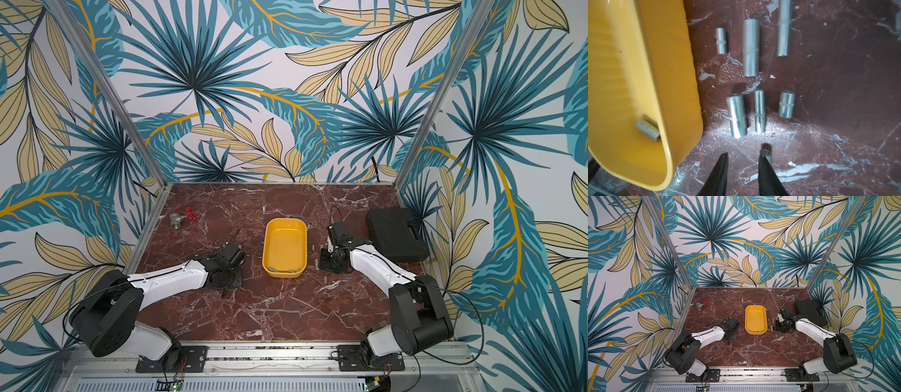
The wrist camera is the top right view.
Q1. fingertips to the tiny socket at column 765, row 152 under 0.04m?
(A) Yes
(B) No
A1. (B) No

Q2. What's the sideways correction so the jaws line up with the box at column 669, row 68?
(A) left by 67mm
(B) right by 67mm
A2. (A) left by 67mm

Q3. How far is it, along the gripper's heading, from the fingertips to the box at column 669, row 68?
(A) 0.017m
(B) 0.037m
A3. (B) 0.037m

